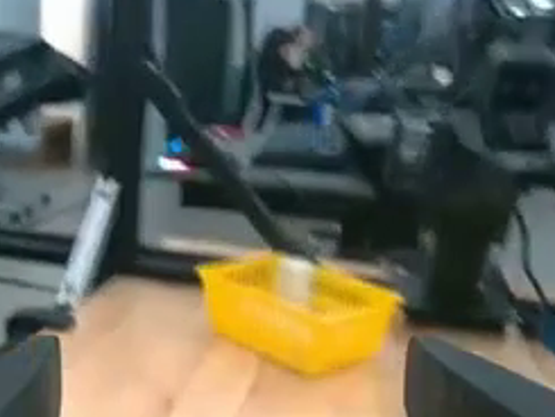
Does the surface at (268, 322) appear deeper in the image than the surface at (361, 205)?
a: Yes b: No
b
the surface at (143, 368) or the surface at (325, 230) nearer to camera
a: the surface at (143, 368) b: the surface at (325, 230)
a
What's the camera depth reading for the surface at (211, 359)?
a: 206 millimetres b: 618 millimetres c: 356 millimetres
b
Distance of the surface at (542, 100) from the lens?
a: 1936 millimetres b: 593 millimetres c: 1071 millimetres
b
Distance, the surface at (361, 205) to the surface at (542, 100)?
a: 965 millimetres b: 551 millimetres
b
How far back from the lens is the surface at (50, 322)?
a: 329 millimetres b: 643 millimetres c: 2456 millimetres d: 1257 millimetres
b
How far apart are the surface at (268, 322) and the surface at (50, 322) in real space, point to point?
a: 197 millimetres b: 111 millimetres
a
